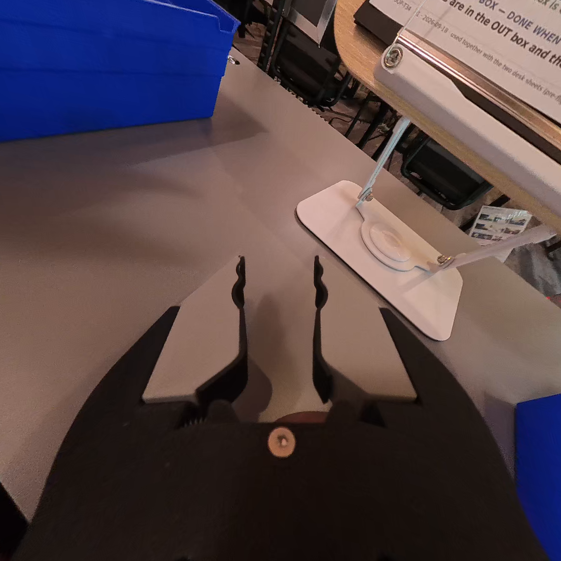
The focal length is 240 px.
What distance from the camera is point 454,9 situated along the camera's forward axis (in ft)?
0.499

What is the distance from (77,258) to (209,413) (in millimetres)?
166

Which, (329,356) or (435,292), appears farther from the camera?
(435,292)

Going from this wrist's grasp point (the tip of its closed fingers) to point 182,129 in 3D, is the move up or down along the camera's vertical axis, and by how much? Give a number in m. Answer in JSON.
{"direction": "up", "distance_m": 0.169}

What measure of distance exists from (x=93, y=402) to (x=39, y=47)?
24.5 cm

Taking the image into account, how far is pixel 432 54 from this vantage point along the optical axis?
0.528 ft

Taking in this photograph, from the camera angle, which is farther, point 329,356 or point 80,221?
point 80,221

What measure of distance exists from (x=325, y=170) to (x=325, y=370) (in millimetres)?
362

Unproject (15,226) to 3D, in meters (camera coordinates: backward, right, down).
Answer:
(-0.157, -0.177, -0.036)

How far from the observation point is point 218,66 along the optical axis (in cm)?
27.3

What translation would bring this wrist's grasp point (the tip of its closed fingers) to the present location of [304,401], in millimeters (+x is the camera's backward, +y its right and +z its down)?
(-13, 17, 100)

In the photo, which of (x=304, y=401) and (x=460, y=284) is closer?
(x=304, y=401)

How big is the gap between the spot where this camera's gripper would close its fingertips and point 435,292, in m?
0.240

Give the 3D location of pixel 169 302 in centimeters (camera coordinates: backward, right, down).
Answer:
(-16.8, -8.0, 1.6)

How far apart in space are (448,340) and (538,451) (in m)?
0.102

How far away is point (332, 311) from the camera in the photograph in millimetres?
91

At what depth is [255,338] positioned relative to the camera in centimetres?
17.7

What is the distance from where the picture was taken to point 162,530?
3.9 cm

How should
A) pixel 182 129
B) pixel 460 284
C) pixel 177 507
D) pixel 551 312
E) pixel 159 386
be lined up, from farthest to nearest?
pixel 551 312, pixel 460 284, pixel 182 129, pixel 159 386, pixel 177 507

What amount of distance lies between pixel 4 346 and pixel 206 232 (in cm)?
14.2

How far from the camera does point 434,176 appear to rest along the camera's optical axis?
151.4 centimetres

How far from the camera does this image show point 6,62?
155 millimetres

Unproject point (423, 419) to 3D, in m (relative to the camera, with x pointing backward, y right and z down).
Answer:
(-0.058, 0.035, 0.034)

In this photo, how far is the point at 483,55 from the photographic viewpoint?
15.1 cm

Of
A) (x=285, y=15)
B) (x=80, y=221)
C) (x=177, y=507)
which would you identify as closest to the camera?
(x=177, y=507)

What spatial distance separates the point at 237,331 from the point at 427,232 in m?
0.405

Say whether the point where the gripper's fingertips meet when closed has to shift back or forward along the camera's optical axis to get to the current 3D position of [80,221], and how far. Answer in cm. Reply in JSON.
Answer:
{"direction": "forward", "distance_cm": 2.3}
